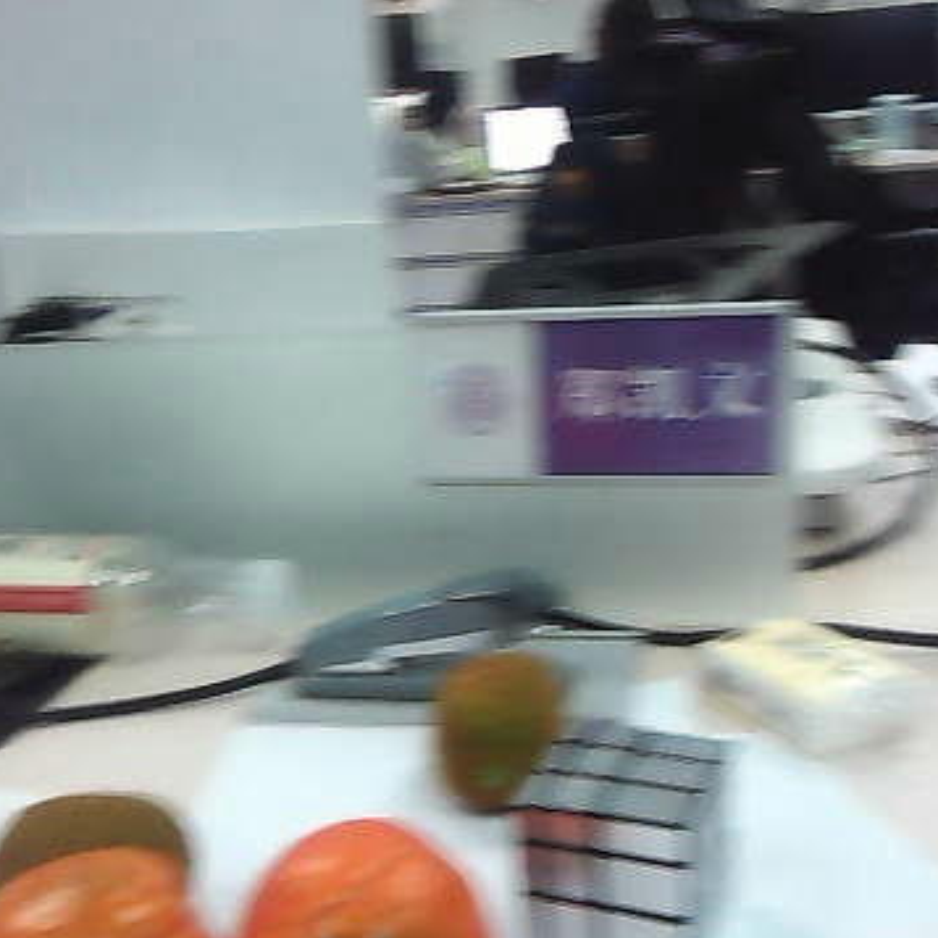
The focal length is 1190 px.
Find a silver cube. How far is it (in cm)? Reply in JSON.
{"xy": [631, 849], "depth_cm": 36.4}
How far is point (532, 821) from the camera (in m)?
0.38
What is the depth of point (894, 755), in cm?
49.1
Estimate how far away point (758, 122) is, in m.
1.48
